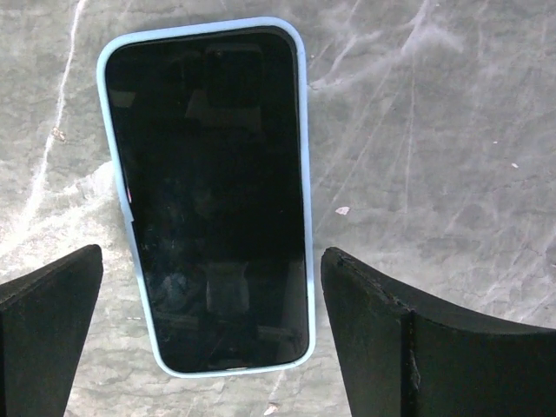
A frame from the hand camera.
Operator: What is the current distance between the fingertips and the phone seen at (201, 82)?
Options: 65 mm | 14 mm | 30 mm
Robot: 65 mm
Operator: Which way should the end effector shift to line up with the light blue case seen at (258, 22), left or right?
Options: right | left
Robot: right
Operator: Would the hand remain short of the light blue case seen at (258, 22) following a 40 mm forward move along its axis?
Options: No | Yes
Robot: Yes
